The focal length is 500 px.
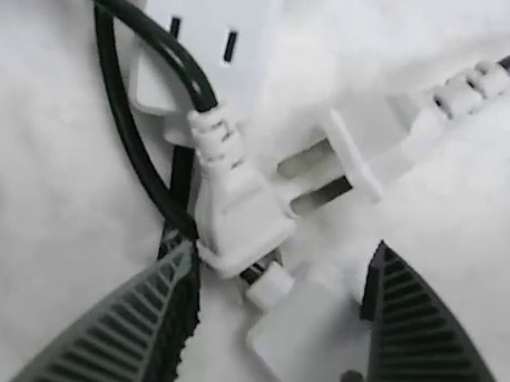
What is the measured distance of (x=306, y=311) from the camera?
0.11m

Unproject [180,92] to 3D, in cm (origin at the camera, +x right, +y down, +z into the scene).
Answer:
(-1.5, -1.9, 9.6)

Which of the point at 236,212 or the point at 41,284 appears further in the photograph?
the point at 41,284

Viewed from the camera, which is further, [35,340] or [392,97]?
[35,340]

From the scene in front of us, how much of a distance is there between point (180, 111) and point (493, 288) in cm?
9.0

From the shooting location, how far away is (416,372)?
0.269 feet

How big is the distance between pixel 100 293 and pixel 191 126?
0.191ft

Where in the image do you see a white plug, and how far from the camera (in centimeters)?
(230,208), 10.0 centimeters

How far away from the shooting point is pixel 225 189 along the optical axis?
9.8 cm

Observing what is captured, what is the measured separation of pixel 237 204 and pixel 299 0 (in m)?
0.05

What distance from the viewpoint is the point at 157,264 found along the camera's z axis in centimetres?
11.1

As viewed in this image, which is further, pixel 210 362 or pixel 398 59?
pixel 210 362

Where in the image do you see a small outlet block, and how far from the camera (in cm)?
[301, 340], 11.3 cm

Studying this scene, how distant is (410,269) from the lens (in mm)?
105

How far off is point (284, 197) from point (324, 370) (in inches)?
1.56

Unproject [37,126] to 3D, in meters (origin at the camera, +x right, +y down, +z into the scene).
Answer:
(-0.050, -0.015, 0.114)

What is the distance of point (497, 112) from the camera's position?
11.6 cm

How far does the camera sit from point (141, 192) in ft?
0.39

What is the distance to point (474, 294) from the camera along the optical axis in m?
0.13
